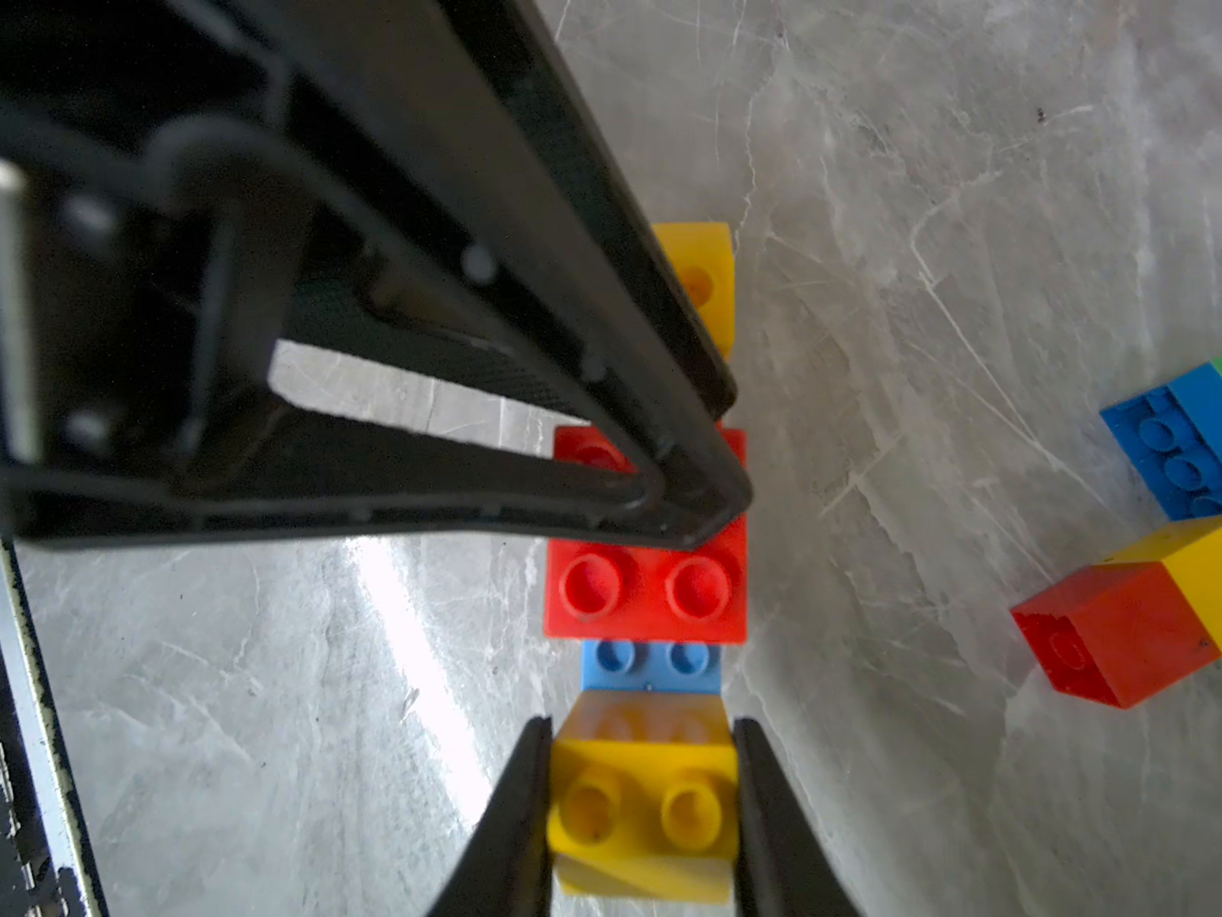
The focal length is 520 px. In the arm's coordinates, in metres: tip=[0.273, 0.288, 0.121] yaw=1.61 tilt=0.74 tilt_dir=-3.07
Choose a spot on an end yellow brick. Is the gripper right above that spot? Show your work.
End yellow brick: at (640, 801)
Spot straight below the gripper: (648, 751)
Error right in the picture: about 0.000 m
Error up in the picture: about -0.003 m
Picture right, in the arm's axes = (cos(yaw), sin(yaw)) = (cos(1.61), sin(1.61)) = (-0.039, 0.999)
Picture up, in the arm's axes = (-sin(yaw), cos(yaw)) = (-0.999, -0.039)
Move = error right * picture right + error up * picture up = 0.000 * (-0.039, 0.999) + (-0.003) * (-0.999, -0.039) = (0.003, 0.000) m
New position = tip + move = (0.273, 0.288) + (0.003, 0.000) = (0.276, 0.288) m
Length of the move = sqrt(0.003^2 + 0.000^2) = 0.003 m
Lined up (within 0.02 m)? 0.003 < 0.02, so yes
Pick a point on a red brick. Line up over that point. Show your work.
Red brick: at (644, 591)
Spot straight below the gripper: (648, 751)
Error right in the picture: about 0.000 m
Error up in the picture: about 0.025 m
Picture right, in the arm's axes = (cos(yaw), sin(yaw)) = (cos(1.61), sin(1.61)) = (-0.039, 0.999)
Picture up, in the arm's axes = (-sin(yaw), cos(yaw)) = (-0.999, -0.039)
Move = error right * picture right + error up * picture up = 0.000 * (-0.039, 0.999) + 0.025 * (-0.999, -0.039) = (-0.025, -0.001) m
New position = tip + move = (0.273, 0.288) + (-0.025, -0.001) = (0.248, 0.287) m
Length of the move = sqrt((-0.025)^2 + (-0.001)^2) = 0.025 m
Lined up before the move (within 0.02 m)? 0.025 >= 0.02, so no
